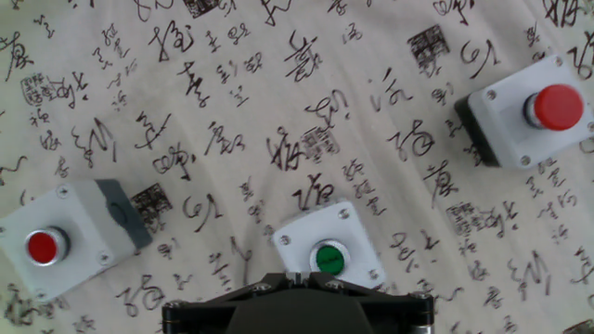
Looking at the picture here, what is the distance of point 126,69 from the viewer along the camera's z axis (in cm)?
30.2

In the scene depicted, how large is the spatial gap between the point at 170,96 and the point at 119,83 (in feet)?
0.126

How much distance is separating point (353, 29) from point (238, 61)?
0.084m

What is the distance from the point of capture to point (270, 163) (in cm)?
29.8

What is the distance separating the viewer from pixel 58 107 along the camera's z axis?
304 millimetres

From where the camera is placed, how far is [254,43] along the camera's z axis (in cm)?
29.7

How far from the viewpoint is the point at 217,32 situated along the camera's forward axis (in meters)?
0.299

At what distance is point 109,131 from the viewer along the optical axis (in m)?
0.303

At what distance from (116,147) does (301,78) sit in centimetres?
14.2

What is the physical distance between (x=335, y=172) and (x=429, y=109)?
0.256 ft

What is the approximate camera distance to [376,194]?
294 mm

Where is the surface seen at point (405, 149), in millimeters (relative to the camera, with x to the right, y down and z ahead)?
(73, -16, 293)

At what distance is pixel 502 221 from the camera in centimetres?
29.1

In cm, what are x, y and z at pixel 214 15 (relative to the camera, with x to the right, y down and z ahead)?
(-6.1, -11.2, 29.9)

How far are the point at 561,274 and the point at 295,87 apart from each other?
22.6 cm

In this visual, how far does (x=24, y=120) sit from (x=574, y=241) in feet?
1.307

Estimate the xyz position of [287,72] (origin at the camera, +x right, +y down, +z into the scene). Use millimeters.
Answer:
(-10, -71, 297)

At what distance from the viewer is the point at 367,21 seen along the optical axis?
294 millimetres
